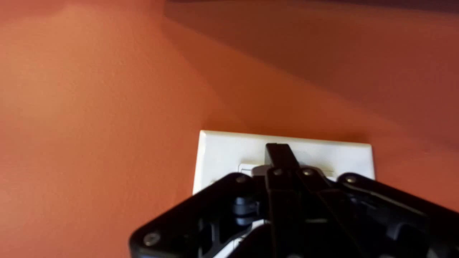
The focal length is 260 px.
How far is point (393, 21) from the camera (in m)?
0.222
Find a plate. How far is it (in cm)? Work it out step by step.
Location: (220, 147)
Edge pixels: (196, 162), (371, 147)
Apparent span = √((371 - 196)² + (162 - 147)²) = 176 px
Physical span ≈ 12.4 cm
Depth = focal length × physical span / apparent span = 260 × 12.4 / 176 = 18.3 cm
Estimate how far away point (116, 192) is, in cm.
17.4
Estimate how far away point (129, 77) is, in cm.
20.0
